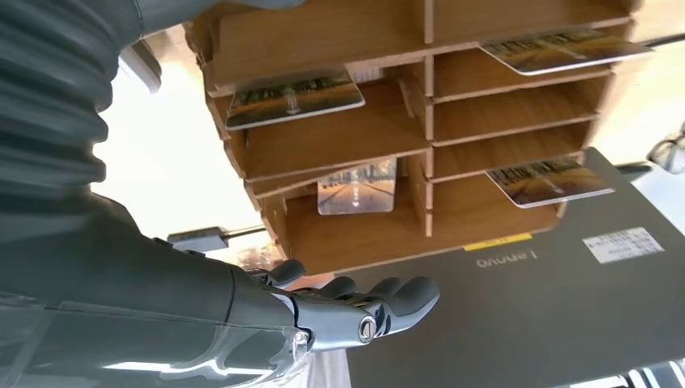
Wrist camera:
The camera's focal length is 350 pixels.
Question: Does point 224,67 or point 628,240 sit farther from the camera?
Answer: Point 628,240.

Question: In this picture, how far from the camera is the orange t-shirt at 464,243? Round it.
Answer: Not in this picture.

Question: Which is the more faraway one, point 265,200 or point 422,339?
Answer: Point 422,339.

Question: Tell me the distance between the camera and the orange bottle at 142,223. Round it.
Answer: No orange bottle in this image.

